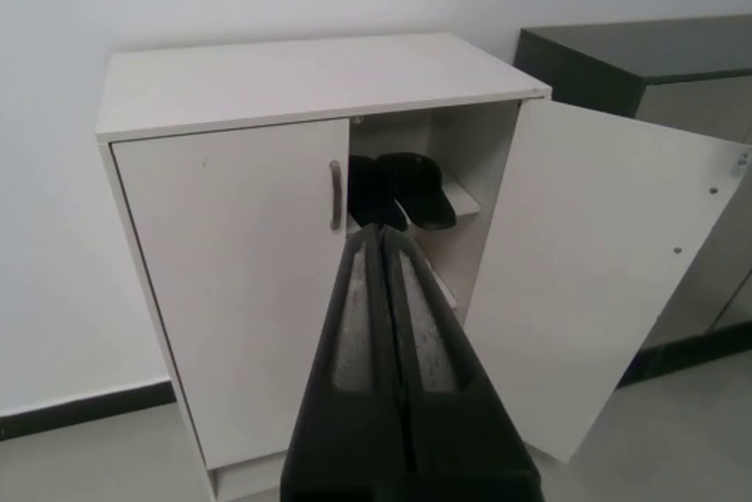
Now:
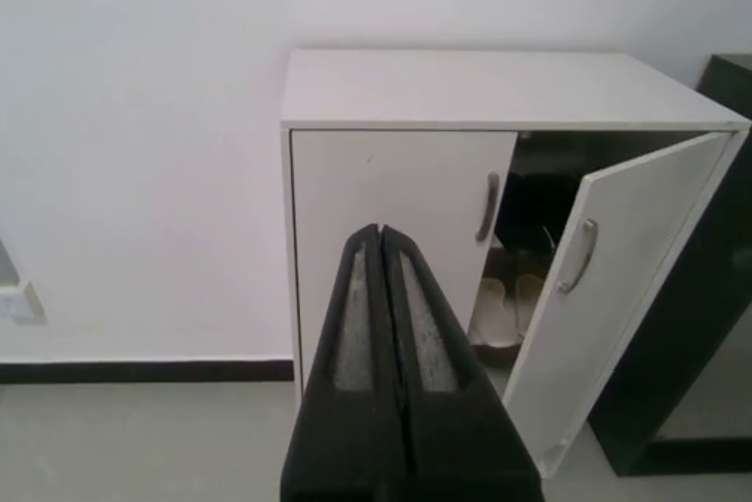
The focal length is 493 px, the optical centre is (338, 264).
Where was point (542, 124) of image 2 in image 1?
[371, 108]
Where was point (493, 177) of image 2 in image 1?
[334, 164]
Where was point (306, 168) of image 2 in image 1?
[136, 180]
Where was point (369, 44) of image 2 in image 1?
[197, 42]
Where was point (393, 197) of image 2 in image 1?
[238, 199]
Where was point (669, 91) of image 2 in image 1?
[484, 65]
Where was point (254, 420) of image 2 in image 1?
[151, 449]
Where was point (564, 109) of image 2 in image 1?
[390, 91]
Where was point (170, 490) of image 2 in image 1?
out of view
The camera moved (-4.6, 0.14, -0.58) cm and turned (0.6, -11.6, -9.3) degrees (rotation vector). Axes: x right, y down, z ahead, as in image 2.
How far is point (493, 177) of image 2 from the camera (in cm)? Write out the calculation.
Same point in image 1: (334, 164)
Lens distortion: small
Without the rotation = (334, 164) rotated by (-0.6, 11.6, 9.3) degrees = (451, 176)
Shift in x = 451 - 493 = -42 px
Pixels from centre = 451 - 338 = 113 px
Depth = (focal length * move right - pixels from centre * move ahead) / shift = (493 * (-4.6) - 113 * (-0.58)) / (-42) = (-2267.8 - (-65.54)) / (-42) = -2202.26 / (-42) = 52.4 cm
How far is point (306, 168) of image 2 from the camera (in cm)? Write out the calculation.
Same point in image 1: (136, 180)
Lens distortion: small
Without the rotation = (136, 180) rotated by (-0.6, 11.6, 9.3) degrees = (259, 168)
Shift in x = 259 - 306 = -47 px
Pixels from centre = 259 - 338 = -79 px
Depth = (focal length * move right - pixels from centre * move ahead) / shift = (493 * (-4.6) - (-79) * (-0.58)) / (-47) = (-2267.8 - 45.82) / (-47) = -2313.62 / (-47) = 49.2 cm
